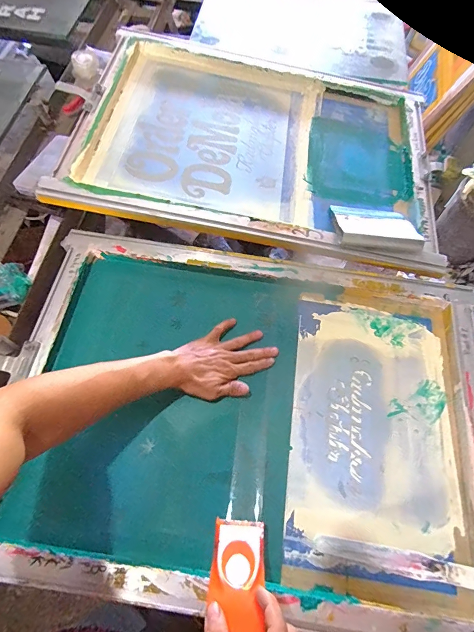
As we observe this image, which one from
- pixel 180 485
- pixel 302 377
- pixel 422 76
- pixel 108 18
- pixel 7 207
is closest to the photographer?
pixel 180 485

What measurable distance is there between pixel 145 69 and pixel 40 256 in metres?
0.56

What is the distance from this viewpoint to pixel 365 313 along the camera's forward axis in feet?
2.10

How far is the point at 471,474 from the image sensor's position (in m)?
0.51

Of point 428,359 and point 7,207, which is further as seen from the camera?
point 7,207

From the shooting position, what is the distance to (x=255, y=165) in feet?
2.50

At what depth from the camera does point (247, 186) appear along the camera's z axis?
28.65 inches

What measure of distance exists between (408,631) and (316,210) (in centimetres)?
67.0

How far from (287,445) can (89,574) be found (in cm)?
30.7

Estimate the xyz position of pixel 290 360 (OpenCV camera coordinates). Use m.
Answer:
(0.091, 0.076, 0.596)

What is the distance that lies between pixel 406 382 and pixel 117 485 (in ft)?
1.59

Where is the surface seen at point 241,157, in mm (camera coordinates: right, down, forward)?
(9, -348, 766)

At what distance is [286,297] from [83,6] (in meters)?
1.33

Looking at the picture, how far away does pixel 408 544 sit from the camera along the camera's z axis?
1.579ft

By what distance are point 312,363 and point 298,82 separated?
0.73 metres

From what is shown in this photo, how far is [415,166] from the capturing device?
77.8 centimetres

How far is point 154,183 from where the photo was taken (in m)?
0.70

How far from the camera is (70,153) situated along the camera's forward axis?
2.238ft

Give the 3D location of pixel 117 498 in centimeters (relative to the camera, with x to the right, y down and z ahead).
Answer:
(-17.3, 26.4, 50.4)

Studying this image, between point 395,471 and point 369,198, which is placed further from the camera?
point 369,198

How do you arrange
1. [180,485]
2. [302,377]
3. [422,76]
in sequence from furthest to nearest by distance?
[422,76] → [302,377] → [180,485]

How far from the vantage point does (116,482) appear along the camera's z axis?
0.51m

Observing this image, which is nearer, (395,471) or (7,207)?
(395,471)
